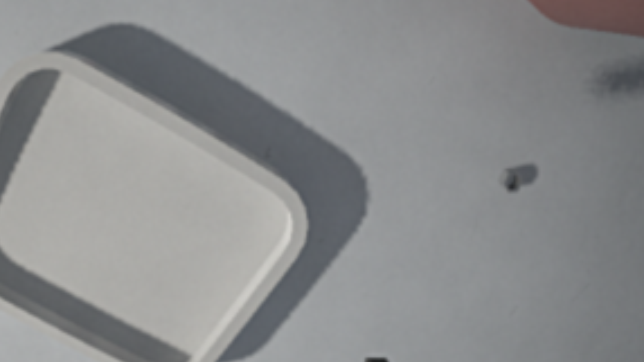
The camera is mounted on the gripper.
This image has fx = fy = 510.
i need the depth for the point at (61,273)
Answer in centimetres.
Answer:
approx. 19.8 cm
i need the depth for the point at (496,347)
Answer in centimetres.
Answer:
approx. 26.2 cm
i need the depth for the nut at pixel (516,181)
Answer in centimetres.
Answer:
approx. 22.9 cm
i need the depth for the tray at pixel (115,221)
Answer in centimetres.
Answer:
approx. 19.6 cm
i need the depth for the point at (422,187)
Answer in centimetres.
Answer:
approx. 22.3 cm
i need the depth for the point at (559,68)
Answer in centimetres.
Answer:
approx. 22.0 cm
